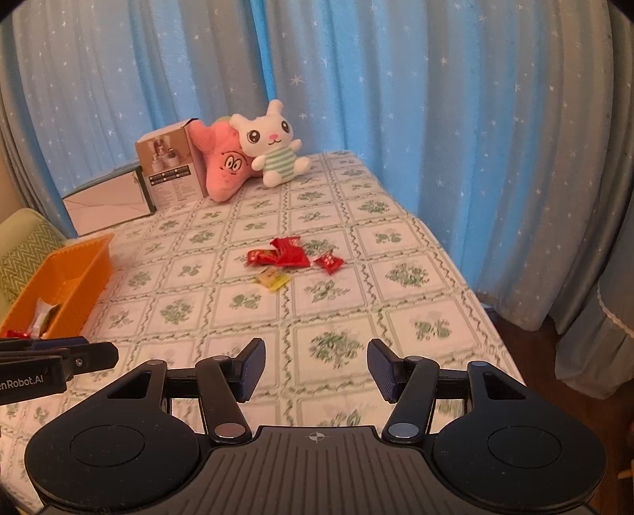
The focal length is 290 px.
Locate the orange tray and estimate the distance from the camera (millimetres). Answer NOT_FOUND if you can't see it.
67,273, 463 millimeters

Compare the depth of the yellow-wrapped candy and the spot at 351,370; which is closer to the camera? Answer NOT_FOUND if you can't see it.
The spot at 351,370

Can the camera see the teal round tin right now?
No

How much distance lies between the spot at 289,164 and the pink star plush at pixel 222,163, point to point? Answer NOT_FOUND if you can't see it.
Roughly 150 millimeters

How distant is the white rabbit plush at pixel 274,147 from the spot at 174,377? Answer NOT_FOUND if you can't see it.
Roughly 578 millimeters

